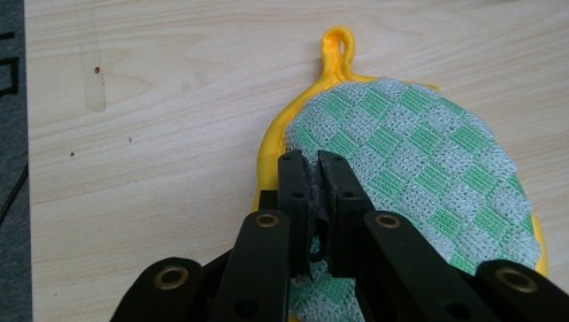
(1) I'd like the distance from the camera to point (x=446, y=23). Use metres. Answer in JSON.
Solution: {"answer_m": 0.160}
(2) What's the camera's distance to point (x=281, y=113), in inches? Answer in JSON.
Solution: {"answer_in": 5.2}
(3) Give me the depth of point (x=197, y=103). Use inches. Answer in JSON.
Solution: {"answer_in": 5.6}
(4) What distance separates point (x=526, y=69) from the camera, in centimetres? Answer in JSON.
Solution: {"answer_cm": 15.5}
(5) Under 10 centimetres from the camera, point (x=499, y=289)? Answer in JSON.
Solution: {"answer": true}
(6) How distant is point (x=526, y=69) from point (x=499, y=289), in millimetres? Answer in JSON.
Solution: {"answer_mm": 155}
